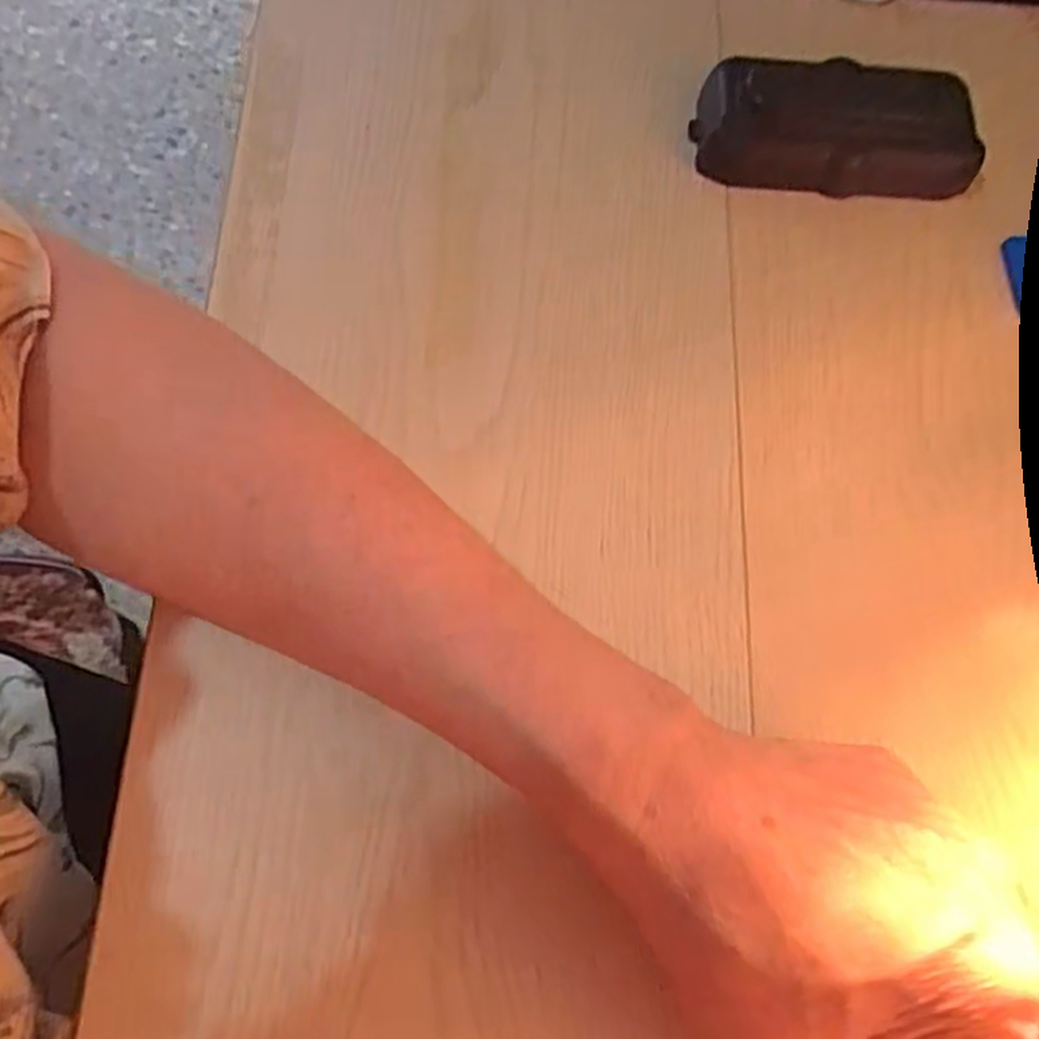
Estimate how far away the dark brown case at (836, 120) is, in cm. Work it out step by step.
Opposite edges: (695, 111), (983, 145)
Actual size ≈ 11.8 cm
Size in the image = √((983 - 695)² + (145 - 111)²) = 290 px
Focal length ≈ 860 px
Distance = focal length × actual size / size in the image = 860 × 11.8 / 290 = 35.0 cm
